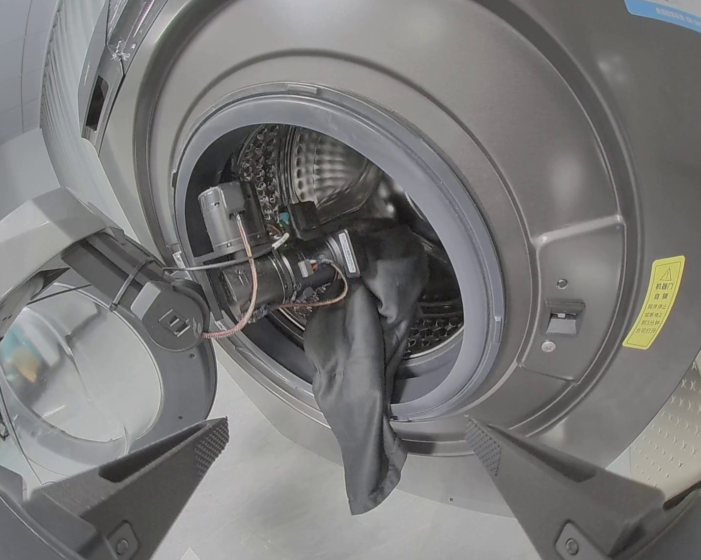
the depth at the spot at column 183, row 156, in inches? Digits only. 7.0
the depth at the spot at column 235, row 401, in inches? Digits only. 29.3
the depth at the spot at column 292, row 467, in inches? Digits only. 20.1
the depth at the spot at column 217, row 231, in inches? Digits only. 7.8
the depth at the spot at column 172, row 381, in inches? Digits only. 12.4
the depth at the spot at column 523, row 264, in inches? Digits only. 4.5
